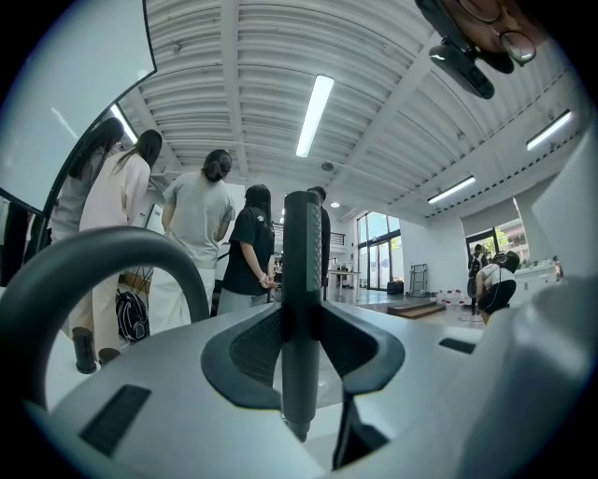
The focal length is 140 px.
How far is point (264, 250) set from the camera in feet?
3.03

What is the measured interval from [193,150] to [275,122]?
5.726ft

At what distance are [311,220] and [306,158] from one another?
262.9 centimetres

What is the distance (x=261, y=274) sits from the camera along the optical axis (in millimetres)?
827

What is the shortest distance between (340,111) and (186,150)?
2812 millimetres

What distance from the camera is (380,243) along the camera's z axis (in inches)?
185.30

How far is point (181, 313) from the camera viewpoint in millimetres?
538

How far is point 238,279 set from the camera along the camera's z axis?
0.78 m

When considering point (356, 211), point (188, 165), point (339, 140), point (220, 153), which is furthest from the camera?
point (356, 211)

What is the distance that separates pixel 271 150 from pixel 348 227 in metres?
3.94

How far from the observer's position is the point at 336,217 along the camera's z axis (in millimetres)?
5037

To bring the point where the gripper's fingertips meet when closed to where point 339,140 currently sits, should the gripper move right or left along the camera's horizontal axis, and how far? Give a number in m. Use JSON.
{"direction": "right", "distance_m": 0.611}

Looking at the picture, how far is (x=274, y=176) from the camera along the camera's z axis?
9.267ft

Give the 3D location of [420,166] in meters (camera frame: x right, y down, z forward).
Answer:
(2.235, -1.290, 1.940)

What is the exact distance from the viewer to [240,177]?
264.3 centimetres

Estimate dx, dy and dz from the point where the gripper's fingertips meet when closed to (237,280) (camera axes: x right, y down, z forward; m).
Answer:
(-0.373, 0.203, 0.672)

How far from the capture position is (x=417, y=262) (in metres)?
3.67

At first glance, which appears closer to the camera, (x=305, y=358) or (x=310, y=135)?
(x=305, y=358)

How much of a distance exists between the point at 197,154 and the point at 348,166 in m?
2.88

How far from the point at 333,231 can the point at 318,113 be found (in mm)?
4099

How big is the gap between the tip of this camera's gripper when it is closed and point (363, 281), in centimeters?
555.9

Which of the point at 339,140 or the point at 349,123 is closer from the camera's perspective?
the point at 349,123

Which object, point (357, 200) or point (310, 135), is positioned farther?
point (357, 200)

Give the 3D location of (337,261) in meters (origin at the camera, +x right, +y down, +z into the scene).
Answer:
(1.470, 0.918, 5.183)

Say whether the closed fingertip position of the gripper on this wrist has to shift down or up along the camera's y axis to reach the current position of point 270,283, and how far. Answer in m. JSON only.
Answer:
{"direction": "down", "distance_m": 0.246}

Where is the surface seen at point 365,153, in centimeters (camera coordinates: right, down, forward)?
(110.5, -138.0, 200.3)

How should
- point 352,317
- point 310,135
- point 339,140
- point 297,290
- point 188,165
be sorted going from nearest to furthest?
point 352,317
point 297,290
point 310,135
point 339,140
point 188,165
